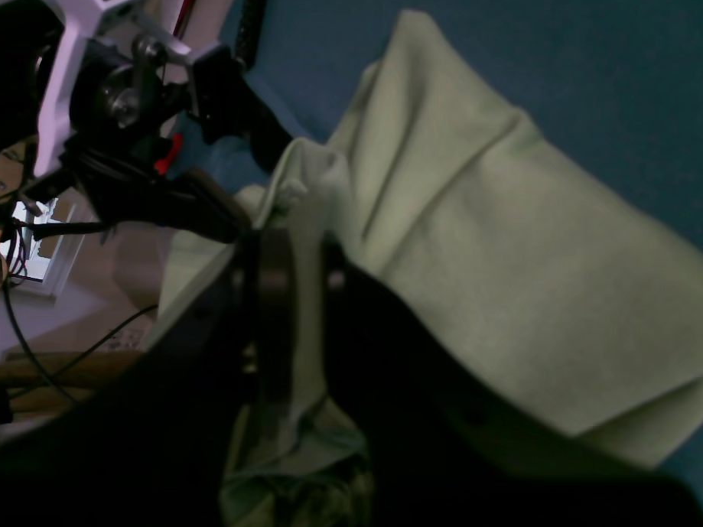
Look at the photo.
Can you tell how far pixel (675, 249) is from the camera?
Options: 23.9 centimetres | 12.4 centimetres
12.4 centimetres
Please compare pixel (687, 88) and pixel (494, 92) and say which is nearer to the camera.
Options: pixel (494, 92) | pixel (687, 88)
pixel (687, 88)
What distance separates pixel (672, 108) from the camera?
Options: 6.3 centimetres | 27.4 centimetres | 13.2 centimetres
13.2 centimetres
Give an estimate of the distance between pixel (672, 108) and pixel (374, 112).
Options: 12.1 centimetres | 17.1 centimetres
12.1 centimetres
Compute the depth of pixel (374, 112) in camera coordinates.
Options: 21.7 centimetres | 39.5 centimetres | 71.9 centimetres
21.7 centimetres
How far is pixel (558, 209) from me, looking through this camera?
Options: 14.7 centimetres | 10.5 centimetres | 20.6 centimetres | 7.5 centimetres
14.7 centimetres
